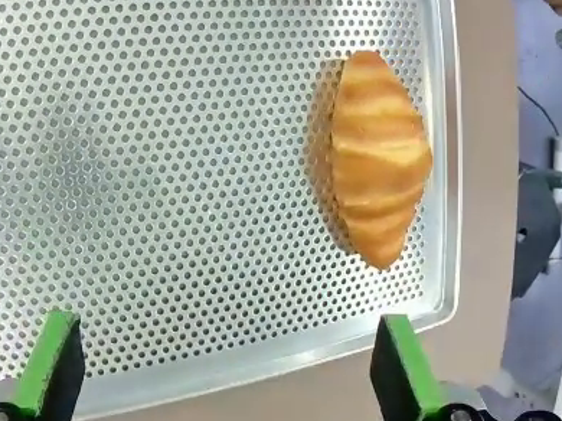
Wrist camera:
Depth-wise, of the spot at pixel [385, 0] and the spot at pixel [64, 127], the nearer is the spot at pixel [64, 127].
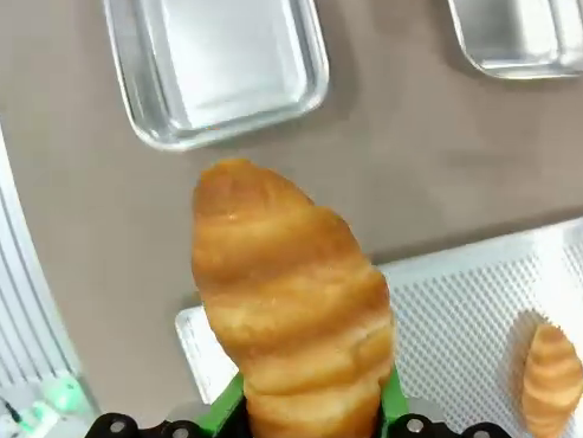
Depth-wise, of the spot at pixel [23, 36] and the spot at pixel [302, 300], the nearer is the spot at pixel [302, 300].
